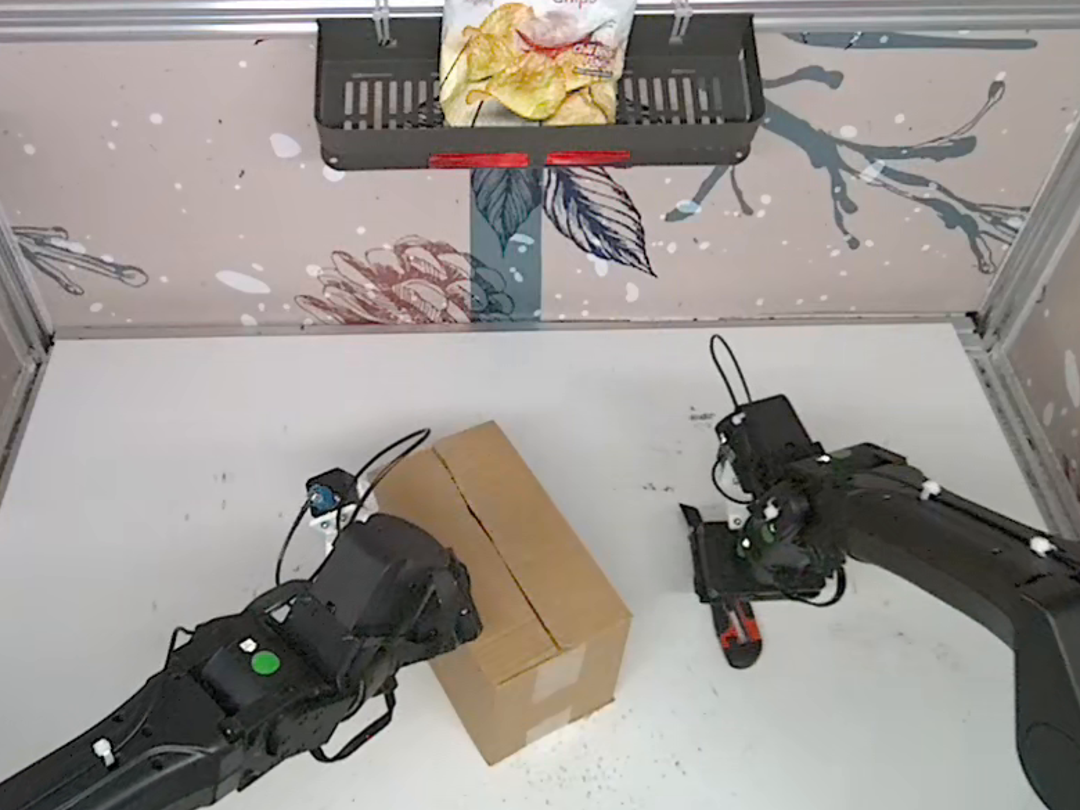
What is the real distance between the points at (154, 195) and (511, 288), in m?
0.431
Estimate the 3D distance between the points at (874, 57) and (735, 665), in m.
0.616
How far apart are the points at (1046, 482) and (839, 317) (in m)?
0.304
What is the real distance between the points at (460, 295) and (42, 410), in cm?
51.8
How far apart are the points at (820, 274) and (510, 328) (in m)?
0.385
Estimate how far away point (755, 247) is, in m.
1.205
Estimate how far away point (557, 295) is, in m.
1.257
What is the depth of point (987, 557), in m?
0.566
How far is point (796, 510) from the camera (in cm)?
71.1
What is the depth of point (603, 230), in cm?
119.1
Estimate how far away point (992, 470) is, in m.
1.117
